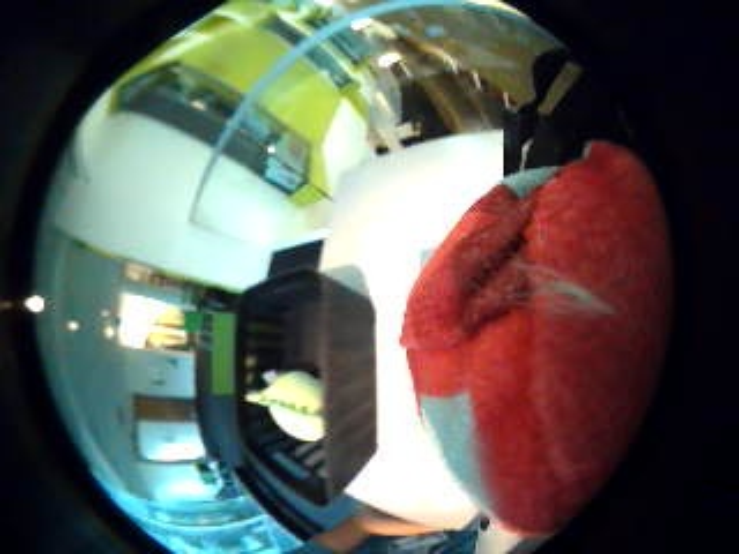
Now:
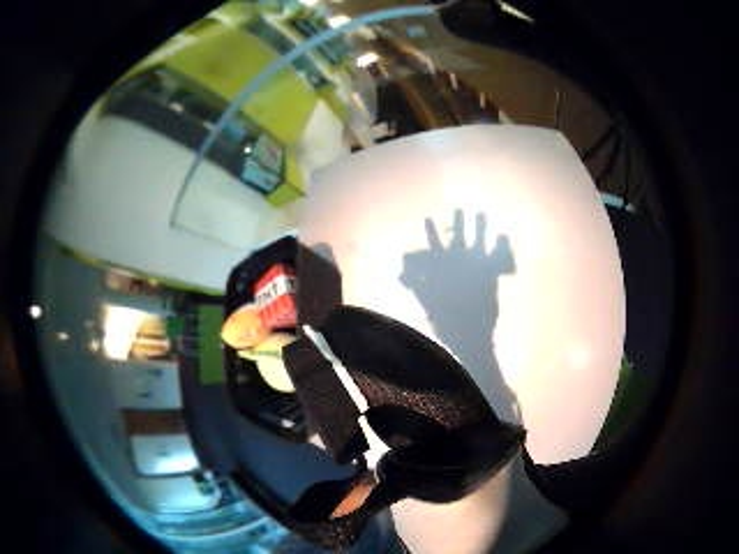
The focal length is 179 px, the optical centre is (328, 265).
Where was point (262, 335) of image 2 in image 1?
[277, 375]
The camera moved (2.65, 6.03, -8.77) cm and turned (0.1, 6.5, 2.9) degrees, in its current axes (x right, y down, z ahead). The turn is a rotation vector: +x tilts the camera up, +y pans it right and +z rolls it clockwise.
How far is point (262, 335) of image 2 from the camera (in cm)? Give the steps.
In image 1: (277, 375)
Lens distortion: too large to triangulate
Depth by eye ≈ 38.6 cm
